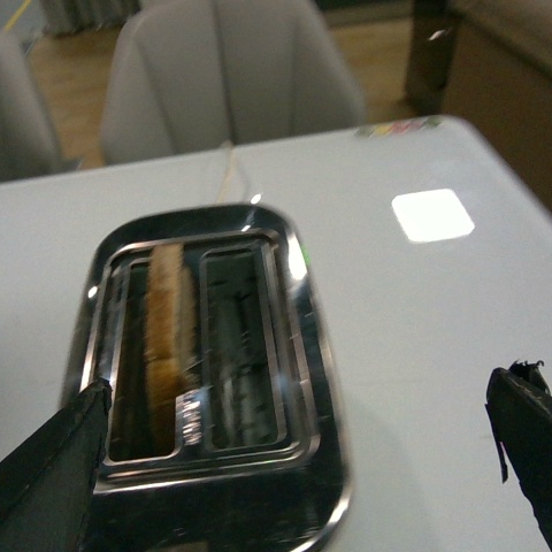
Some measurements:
[request] Going by the picture from the wrist, should the gripper shift up or shift down to point at the toaster near (217, 478)?
a. down
b. up
[reply] a
[request] Which way is the toaster near (217, 478) from the gripper, left or right?
a. right
b. left
[reply] b
[request] How far are the pincers' tips from the bread near (167, 317)?
a. 42.4cm
b. 25.5cm
c. 15.3cm
[reply] c
